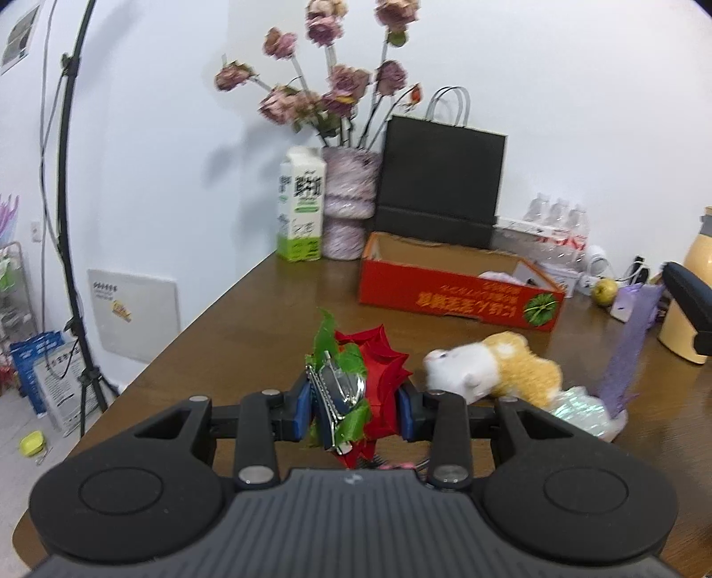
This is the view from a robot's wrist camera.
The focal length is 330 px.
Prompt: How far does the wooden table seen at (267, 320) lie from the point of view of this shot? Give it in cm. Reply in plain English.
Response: The wooden table seen at (267, 320) is at a depth of 41.9 centimetres.

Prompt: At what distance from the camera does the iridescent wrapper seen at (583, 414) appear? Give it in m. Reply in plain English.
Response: From the viewpoint of this photo, the iridescent wrapper seen at (583, 414) is 0.205 metres away.

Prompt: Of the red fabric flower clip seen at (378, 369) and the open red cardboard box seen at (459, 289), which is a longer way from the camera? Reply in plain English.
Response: Depth comparison of the red fabric flower clip seen at (378, 369) and the open red cardboard box seen at (459, 289): the farther is the open red cardboard box.

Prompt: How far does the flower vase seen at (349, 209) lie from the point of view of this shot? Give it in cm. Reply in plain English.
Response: The flower vase seen at (349, 209) sits 66.4 centimetres from the camera.

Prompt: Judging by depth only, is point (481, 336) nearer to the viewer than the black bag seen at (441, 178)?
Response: yes

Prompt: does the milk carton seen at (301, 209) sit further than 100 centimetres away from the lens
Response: no

